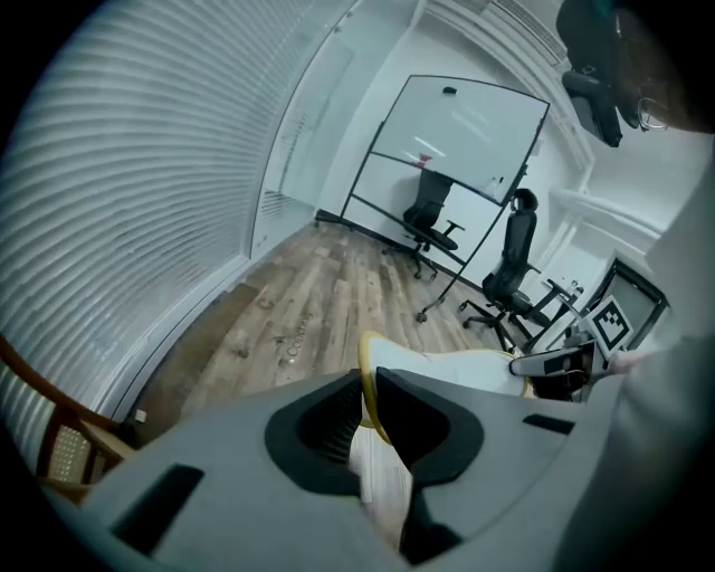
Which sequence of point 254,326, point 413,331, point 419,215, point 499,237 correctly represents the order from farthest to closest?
point 499,237
point 419,215
point 413,331
point 254,326

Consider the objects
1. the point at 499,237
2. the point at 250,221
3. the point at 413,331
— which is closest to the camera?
the point at 250,221

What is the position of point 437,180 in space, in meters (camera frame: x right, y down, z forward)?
(0.730, -0.998, 1.332)

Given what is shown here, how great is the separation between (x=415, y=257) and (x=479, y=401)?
1708 millimetres

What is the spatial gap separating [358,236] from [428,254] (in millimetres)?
932

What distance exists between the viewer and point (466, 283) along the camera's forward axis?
2112mm

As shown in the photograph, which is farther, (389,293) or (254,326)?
(389,293)

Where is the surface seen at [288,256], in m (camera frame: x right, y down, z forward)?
(-0.401, -0.177, 0.911)

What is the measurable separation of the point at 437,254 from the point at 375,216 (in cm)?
90.6

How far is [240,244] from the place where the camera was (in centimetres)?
60.2

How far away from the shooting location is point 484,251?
1.905 meters

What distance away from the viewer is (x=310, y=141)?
2.360ft

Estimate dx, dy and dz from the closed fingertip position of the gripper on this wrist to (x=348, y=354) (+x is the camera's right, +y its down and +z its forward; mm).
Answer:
(-48, 190, 469)

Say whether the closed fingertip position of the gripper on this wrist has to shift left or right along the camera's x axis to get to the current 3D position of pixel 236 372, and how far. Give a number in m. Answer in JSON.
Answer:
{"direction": "left", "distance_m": 0.345}

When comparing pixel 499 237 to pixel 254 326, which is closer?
pixel 254 326

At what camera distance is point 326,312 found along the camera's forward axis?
704 mm

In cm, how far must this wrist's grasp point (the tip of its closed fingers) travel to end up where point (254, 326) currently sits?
54.0

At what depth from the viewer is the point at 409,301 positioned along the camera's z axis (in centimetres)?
108.1

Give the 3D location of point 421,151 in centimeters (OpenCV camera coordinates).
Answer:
(46.7, -101.4, 101.0)

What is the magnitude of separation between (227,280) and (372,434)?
2.408 feet

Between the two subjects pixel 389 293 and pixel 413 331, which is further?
pixel 389 293

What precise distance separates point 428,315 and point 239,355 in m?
1.009

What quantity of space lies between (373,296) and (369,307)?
115mm

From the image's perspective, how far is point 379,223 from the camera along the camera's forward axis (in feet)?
6.126

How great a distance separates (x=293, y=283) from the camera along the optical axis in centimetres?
75.4

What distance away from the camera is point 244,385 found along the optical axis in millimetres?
356

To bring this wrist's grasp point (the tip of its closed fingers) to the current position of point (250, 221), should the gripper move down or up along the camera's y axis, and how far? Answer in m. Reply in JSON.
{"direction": "up", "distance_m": 0.322}
